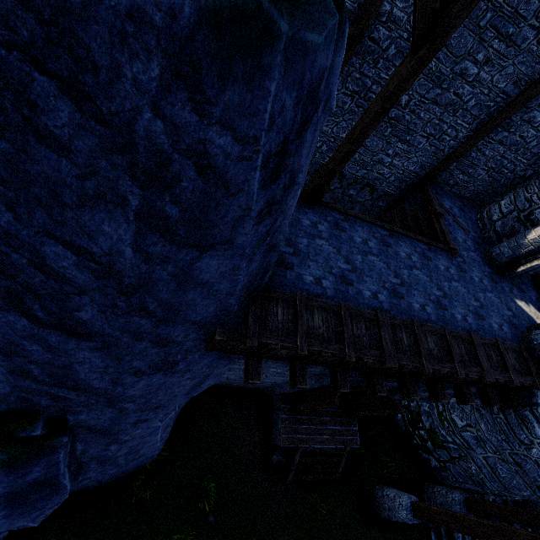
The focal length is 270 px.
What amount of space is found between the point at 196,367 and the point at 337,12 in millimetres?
5520

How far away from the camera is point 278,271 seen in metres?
5.30

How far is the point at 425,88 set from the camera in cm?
747

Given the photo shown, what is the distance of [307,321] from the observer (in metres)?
5.04

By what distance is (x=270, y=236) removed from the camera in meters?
3.89

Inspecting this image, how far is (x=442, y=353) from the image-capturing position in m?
6.12

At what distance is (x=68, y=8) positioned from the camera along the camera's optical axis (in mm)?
1651

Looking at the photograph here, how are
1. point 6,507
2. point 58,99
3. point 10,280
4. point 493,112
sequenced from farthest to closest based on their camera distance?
1. point 493,112
2. point 6,507
3. point 10,280
4. point 58,99

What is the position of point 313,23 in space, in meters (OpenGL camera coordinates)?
(0.38, 2.16, -2.36)

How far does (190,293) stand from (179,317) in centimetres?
49

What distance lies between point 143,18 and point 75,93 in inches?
27.5

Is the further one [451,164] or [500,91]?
[451,164]

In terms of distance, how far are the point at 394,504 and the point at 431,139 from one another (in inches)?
474

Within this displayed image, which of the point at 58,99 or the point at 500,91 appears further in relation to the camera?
the point at 500,91

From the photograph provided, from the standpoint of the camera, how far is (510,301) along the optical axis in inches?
336

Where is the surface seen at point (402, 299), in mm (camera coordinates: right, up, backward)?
(3141, -712, -6422)

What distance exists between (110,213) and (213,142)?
1150mm

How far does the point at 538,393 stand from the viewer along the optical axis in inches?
299

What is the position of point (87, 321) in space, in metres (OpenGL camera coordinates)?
(-2.19, -0.61, -3.24)

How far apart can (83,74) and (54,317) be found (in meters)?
2.58

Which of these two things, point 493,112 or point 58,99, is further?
point 493,112

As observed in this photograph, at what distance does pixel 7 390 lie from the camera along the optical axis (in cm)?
375

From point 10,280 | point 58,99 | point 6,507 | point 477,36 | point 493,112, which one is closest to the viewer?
point 58,99
